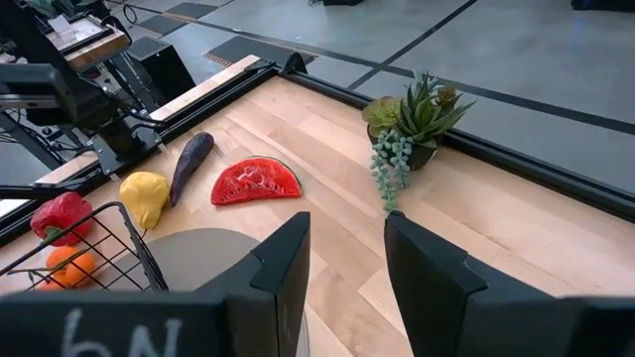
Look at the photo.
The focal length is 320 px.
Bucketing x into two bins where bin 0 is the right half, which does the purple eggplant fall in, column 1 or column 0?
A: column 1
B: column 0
A
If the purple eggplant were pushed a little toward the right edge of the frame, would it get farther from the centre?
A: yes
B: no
B
